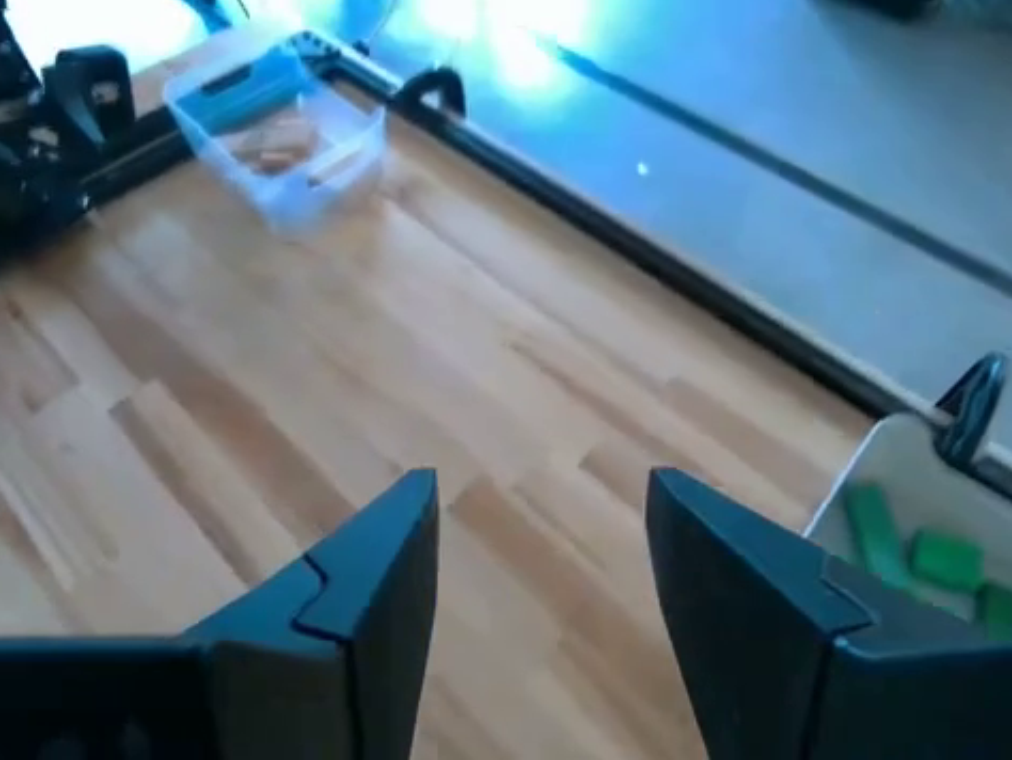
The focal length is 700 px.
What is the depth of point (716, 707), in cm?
8.2
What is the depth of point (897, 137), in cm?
209.4
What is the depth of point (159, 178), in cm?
70.4
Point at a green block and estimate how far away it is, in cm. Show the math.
Position in the image: (944, 556)
Edges: (909, 552), (982, 570)
Span in the image = sqrt((982 - 909)**2 + (570 - 552)**2) = 75 px
True span ~ 4.5 cm
Depth = focal length * true span / span in the image = 700 * 4.5 / 75 = 42.0 cm
